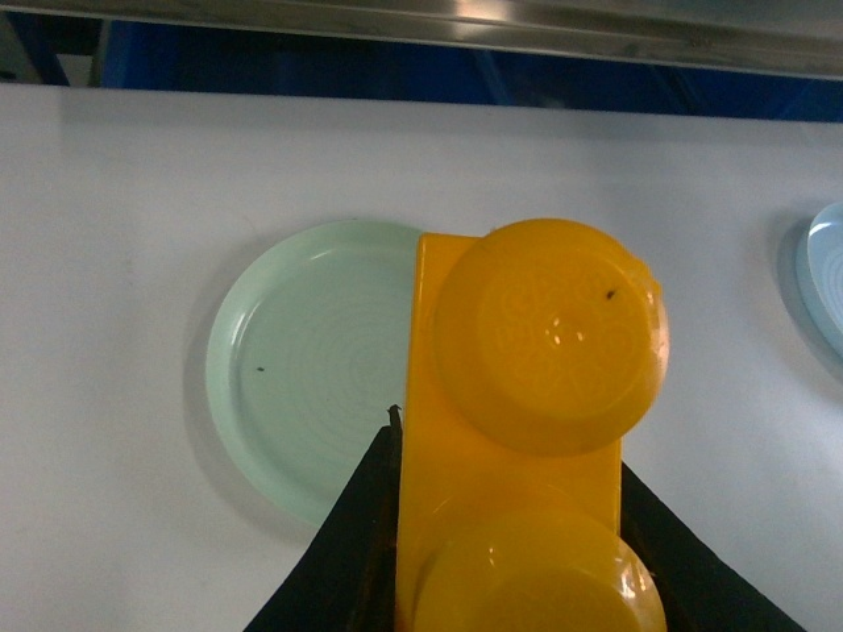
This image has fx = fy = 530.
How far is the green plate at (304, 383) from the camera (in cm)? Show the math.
Physical span ≈ 16.0 cm
Edge pixels: (292, 513), (319, 227)
Apparent span = √((319 - 292)² + (513 - 227)²) = 287 px
Depth = focal length × physical span / apparent span = 530 × 16.0 / 287 = 29.5 cm
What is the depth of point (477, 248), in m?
0.070
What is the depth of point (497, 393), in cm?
6.0
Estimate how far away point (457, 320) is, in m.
0.064
